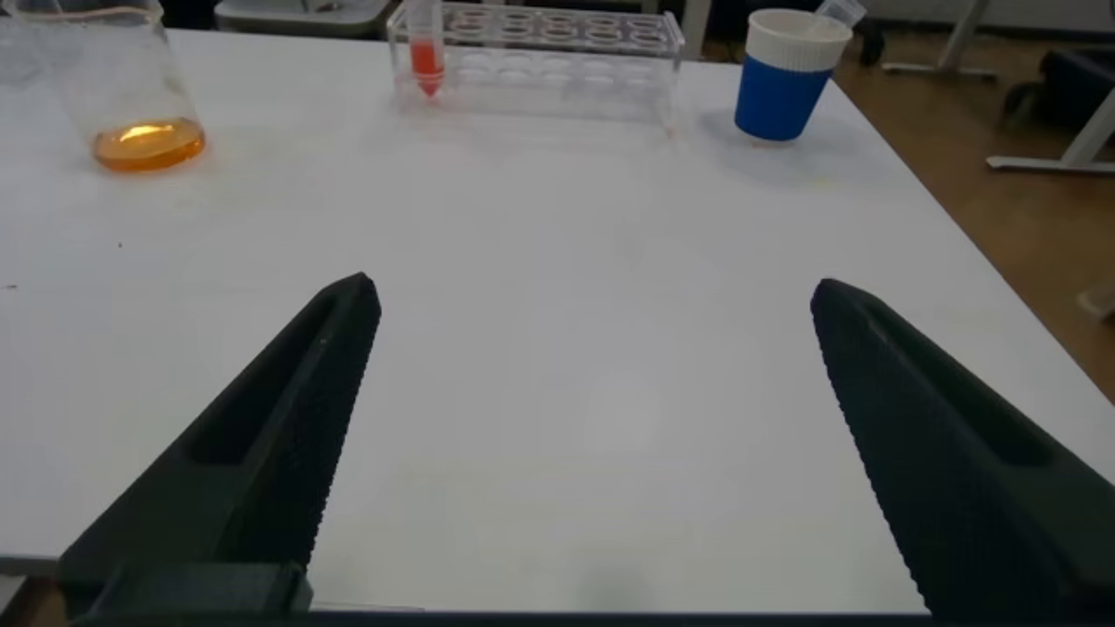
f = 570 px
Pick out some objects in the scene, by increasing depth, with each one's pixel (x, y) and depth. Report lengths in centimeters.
1. glass beaker with orange liquid: [112, 65]; 36.2 cm
2. blue and white paper cup: [791, 56]; 42.5 cm
3. test tube with red liquid: [422, 67]; 48.2 cm
4. clear test tube rack: [497, 58]; 52.1 cm

